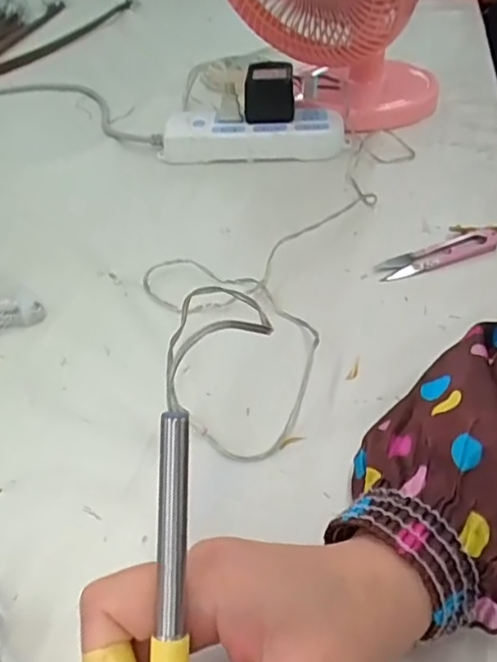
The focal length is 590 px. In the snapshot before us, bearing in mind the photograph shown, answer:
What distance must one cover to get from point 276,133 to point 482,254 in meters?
0.253

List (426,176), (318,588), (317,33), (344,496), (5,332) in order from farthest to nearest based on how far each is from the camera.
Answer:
(317,33) → (426,176) → (5,332) → (344,496) → (318,588)

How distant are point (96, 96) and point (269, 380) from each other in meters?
0.573

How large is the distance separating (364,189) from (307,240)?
0.134 meters

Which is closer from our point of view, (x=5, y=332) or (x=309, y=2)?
(x=5, y=332)

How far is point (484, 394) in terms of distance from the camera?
10.18 inches

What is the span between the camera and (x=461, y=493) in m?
0.229

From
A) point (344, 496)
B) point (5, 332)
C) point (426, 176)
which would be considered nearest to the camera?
point (344, 496)

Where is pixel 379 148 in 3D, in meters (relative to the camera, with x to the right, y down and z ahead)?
(0.132, -0.184, 0.594)

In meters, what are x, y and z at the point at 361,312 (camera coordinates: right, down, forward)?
(0.078, -0.012, 0.405)

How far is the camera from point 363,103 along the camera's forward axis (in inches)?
28.96

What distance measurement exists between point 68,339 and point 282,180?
297 mm

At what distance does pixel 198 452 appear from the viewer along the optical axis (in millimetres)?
323

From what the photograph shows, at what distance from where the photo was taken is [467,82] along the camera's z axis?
2.375ft

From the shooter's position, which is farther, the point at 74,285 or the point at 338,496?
the point at 74,285

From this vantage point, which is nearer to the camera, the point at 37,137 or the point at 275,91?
the point at 275,91

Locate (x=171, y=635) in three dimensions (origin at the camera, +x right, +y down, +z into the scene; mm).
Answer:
(-22, 89, 172)

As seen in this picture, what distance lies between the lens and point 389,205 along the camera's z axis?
52.2 centimetres

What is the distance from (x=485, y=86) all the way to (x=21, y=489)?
69.7 centimetres

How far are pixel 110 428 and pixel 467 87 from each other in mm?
615

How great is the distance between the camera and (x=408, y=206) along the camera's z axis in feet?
1.744

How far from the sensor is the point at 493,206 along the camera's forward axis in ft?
1.827

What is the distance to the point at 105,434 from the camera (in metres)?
0.337
